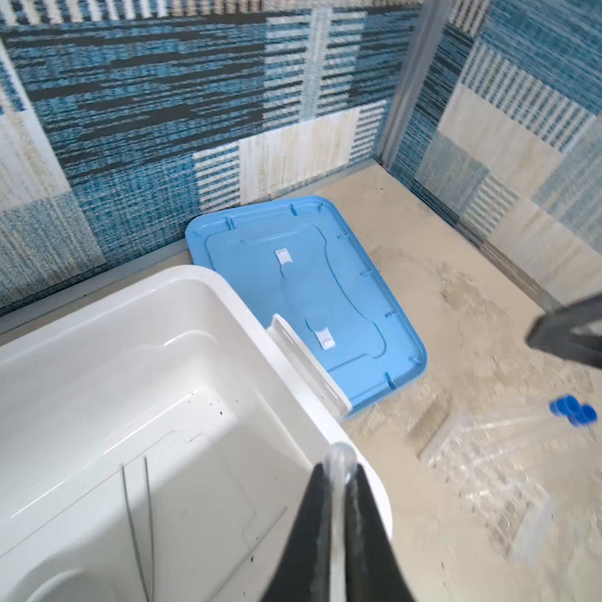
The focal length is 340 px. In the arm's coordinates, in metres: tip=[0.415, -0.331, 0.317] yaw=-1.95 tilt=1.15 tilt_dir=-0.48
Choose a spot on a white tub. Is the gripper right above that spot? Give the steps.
White tub: at (160, 377)
Spot straight below the gripper: (271, 551)
Gap right in the image ≈ -0.120 m
Gap up in the image ≈ 0.121 m
Image right, in the arm's axes = (cos(yaw), sin(yaw)) = (cos(-1.95), sin(-1.95)) = (-0.370, -0.929)
Image up, in the arm's axes = (-sin(yaw), cos(yaw)) = (0.929, -0.370)
Move = gap right × image right + gap up × image up = -0.120 × (-0.370, -0.929) + 0.121 × (0.929, -0.370) = (0.157, 0.067) m
Goal = tip + move = (0.415, -0.331) + (0.157, 0.067) = (0.572, -0.264) m
Distance to move = √(0.157² + 0.067²) = 0.171 m
Lined up (within 0.02 m)? 0.171 ≥ 0.02, so no
